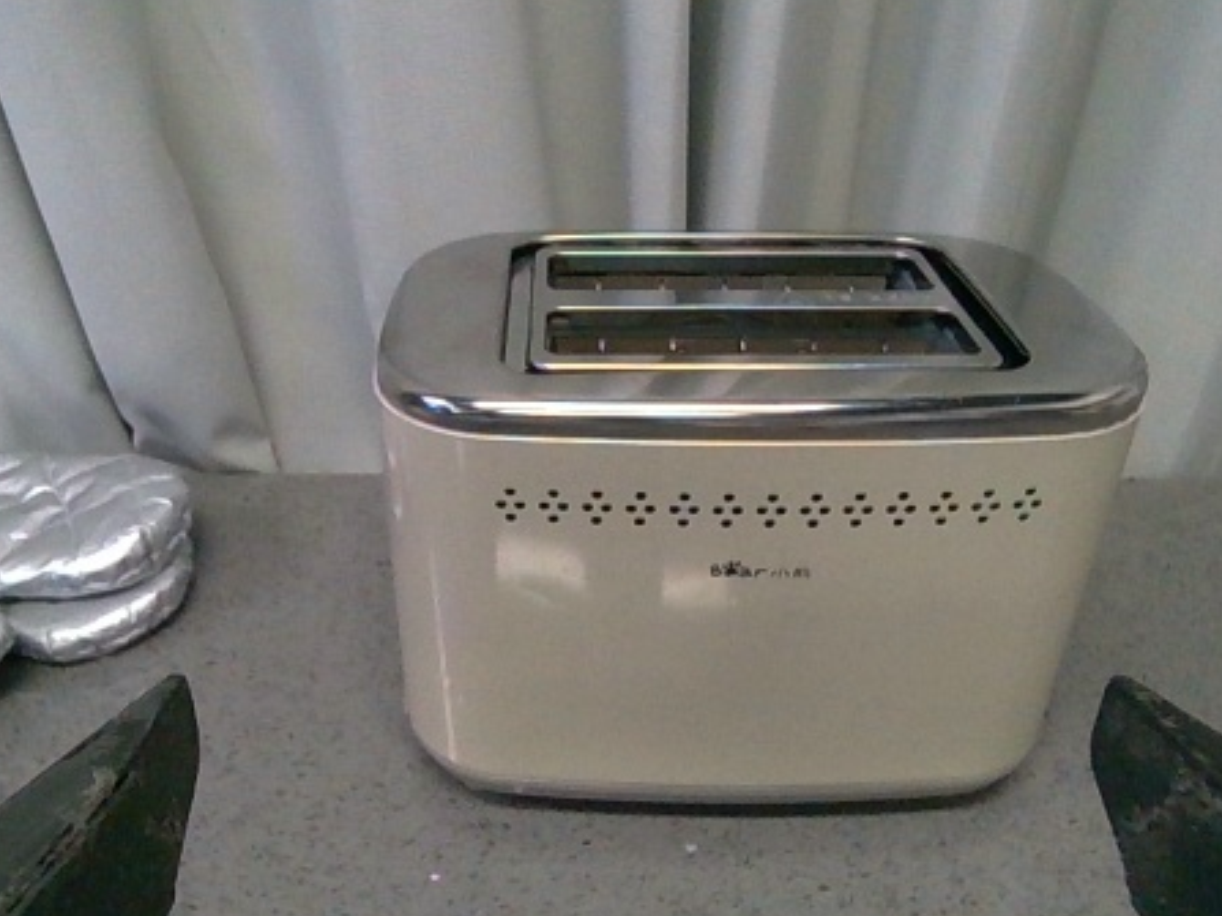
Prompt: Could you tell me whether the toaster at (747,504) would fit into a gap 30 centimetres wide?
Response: Yes.

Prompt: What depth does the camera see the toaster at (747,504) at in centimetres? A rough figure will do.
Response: About 34 centimetres from the camera.

